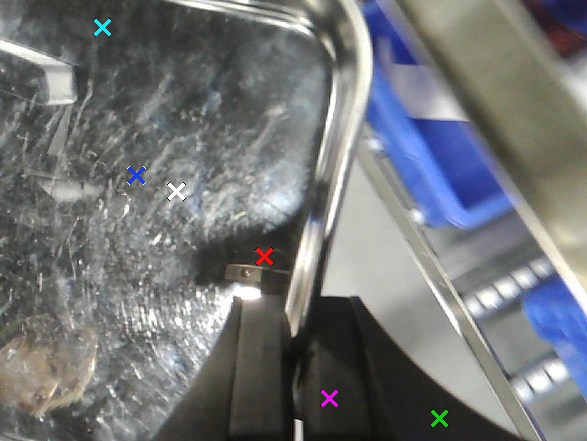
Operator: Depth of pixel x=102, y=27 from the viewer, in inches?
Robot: I'd say 6.0 inches.
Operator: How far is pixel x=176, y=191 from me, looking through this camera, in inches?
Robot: It's 5.9 inches away.
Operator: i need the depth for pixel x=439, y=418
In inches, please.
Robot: Depth: 2.6 inches.
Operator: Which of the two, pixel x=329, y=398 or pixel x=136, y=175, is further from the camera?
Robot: Pixel x=136, y=175 is further.
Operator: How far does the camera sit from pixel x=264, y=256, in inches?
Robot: 5.7 inches.
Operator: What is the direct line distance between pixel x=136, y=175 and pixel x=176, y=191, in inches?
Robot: ~0.6 inches
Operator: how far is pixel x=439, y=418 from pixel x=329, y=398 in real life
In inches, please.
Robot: 0.7 inches or so.
